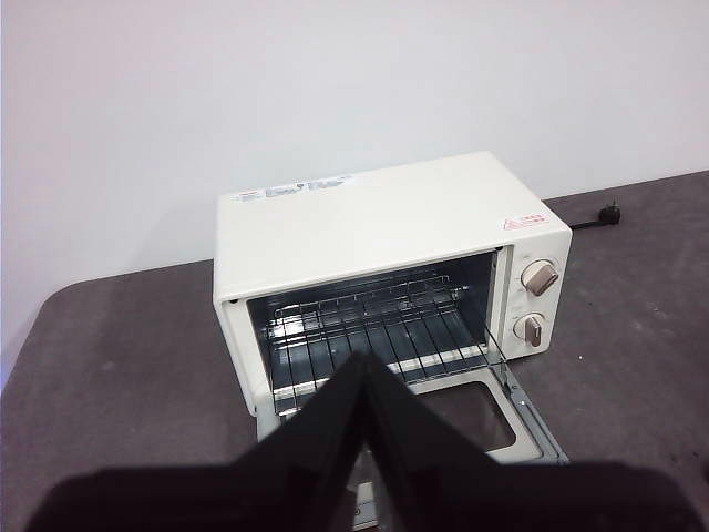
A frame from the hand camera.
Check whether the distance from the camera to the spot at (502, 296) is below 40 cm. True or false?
false

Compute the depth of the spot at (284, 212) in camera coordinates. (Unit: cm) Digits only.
57.0

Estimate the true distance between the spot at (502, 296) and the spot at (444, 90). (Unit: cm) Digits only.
39.5

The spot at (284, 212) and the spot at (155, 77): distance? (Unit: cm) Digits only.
30.3

